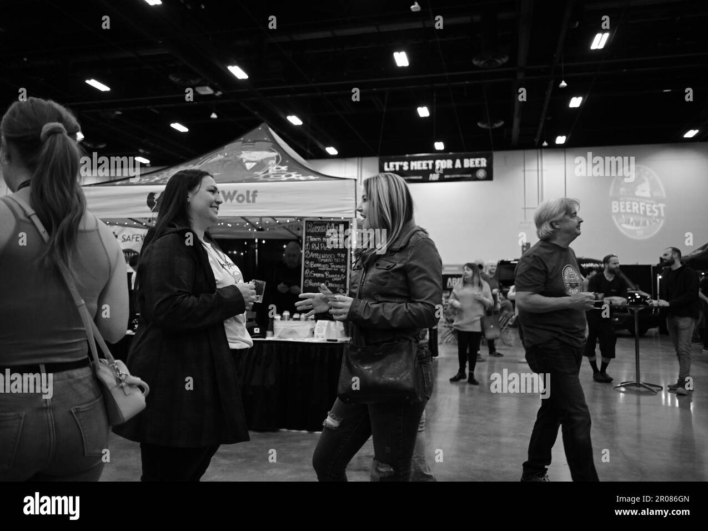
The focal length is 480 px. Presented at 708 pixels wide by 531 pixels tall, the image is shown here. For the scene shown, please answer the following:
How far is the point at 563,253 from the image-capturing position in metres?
2.82

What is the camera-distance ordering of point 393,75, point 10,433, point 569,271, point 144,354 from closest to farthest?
point 10,433
point 144,354
point 569,271
point 393,75

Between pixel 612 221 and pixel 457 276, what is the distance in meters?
4.98

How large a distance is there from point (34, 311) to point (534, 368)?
2432mm

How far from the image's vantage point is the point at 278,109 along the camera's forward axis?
12.4m

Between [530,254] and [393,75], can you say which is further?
[393,75]

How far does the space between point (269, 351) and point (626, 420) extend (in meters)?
3.58

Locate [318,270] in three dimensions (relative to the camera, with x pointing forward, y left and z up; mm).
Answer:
(5151, 381, -51)

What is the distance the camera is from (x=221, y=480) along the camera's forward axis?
10.3 ft

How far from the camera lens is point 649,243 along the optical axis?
1438 centimetres

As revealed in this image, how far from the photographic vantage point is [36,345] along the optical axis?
1126 millimetres

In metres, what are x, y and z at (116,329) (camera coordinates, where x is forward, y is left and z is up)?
(1.35, 0.66, -0.18)

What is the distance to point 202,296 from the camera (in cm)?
170

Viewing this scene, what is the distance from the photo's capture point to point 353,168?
672 inches

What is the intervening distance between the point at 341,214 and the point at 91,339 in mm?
3334

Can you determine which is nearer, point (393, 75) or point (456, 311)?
point (456, 311)

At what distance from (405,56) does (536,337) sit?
7725mm

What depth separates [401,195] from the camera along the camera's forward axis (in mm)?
1989

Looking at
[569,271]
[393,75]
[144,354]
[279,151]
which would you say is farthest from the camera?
[393,75]

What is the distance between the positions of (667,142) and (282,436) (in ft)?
50.7

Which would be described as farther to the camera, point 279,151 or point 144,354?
point 279,151

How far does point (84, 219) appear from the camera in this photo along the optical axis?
4.00 feet

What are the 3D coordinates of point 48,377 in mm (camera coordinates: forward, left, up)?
(1120, 712, -261)
